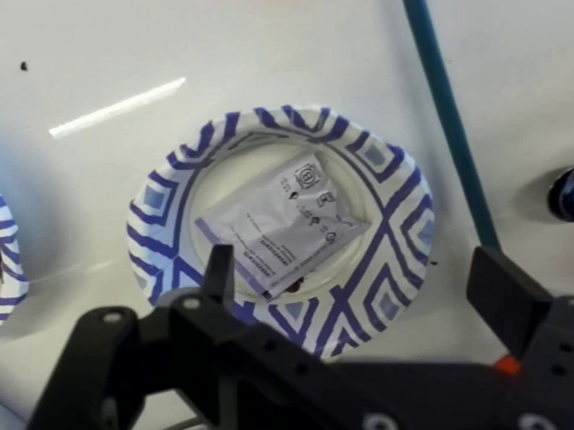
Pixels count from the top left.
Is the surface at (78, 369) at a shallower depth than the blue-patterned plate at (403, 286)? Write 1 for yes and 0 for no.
1

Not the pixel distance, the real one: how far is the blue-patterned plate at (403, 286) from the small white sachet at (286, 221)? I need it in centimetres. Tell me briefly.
Just about 7.0 centimetres.

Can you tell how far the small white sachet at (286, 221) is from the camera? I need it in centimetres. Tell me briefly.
Maybe 23.6 centimetres.

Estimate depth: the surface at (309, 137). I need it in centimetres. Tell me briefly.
I'd say 20.8 centimetres.

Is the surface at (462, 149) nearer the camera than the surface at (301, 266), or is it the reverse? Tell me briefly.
The surface at (462, 149), I think.

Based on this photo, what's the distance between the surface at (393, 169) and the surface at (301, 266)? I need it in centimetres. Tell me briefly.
Around 8.4 centimetres.

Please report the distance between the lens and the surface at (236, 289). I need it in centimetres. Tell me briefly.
26.4 centimetres from the camera.

